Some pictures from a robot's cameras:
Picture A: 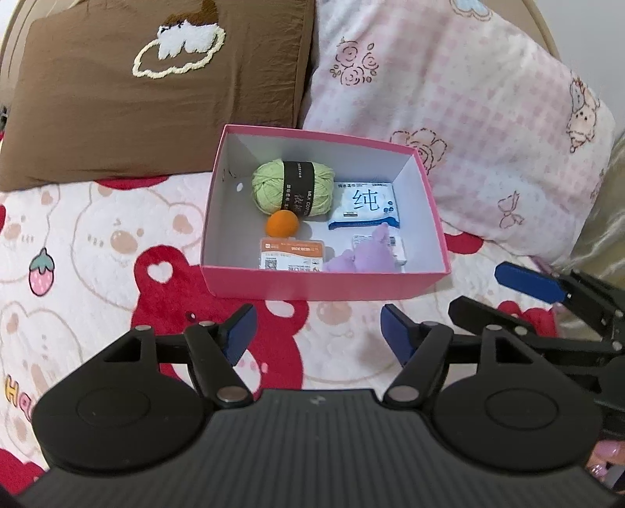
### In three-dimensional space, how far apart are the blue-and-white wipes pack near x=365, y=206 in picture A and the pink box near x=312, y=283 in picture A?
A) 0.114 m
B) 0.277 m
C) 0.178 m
C

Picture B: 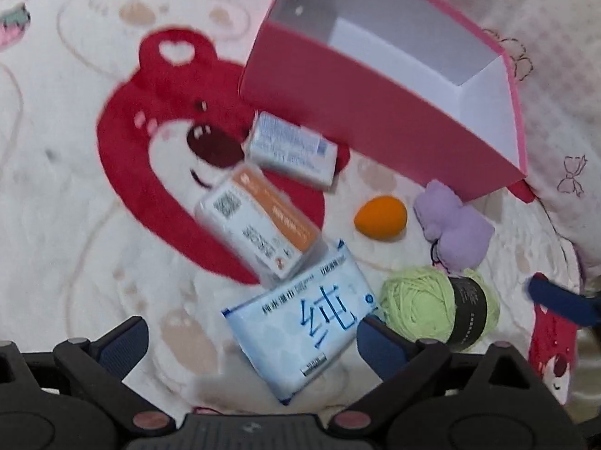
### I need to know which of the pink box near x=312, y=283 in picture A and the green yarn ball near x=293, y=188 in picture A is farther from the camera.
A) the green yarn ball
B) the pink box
A

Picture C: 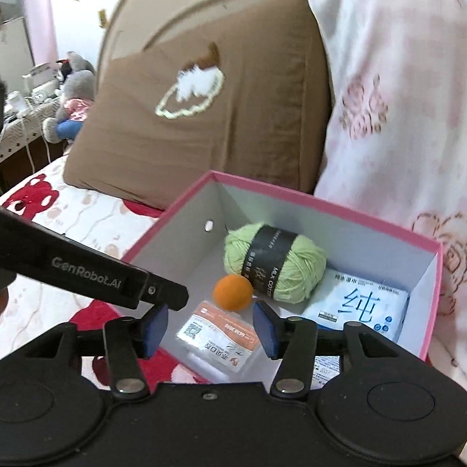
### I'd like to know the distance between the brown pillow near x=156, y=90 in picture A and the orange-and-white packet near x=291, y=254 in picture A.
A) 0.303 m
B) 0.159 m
A

